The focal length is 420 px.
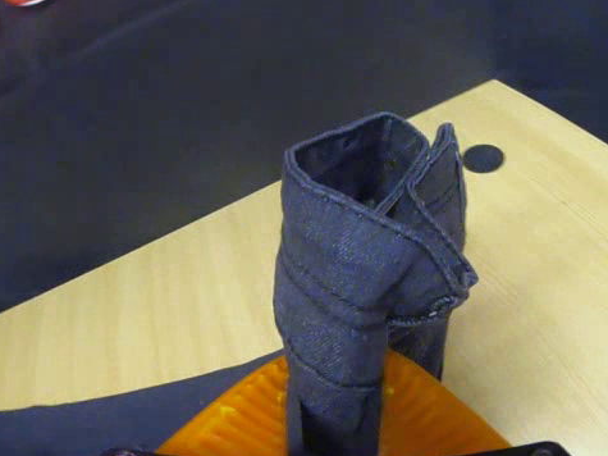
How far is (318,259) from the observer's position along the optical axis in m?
0.11

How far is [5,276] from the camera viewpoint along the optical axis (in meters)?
0.56

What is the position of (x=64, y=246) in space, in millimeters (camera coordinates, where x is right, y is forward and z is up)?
(-361, 549, -42)

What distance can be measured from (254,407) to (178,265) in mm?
458

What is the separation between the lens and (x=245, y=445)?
0.290 ft

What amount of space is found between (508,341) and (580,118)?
558 millimetres

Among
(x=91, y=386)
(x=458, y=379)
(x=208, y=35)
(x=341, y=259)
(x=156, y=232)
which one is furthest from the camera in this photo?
(x=156, y=232)

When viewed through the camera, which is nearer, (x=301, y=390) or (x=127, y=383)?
(x=301, y=390)

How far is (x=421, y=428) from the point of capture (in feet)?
0.30

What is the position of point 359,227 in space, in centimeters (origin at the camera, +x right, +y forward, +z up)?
(1.3, 9.9, 0.0)

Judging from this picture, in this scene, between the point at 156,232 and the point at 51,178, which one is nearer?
the point at 51,178

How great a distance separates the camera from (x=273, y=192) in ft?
1.89

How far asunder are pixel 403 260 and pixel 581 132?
522 millimetres

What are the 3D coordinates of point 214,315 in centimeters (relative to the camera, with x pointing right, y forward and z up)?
(-10.3, 45.7, -11.5)

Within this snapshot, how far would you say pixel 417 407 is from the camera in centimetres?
10.1

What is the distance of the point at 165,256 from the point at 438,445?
0.53 meters

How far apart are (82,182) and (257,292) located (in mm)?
277

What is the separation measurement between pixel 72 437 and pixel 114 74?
1.587 feet

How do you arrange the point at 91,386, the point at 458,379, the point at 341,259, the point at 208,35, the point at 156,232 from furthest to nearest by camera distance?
the point at 156,232, the point at 91,386, the point at 208,35, the point at 458,379, the point at 341,259

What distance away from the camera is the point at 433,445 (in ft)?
0.27

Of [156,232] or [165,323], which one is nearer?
[165,323]

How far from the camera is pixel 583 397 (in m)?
0.25

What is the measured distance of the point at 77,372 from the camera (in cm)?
46.4
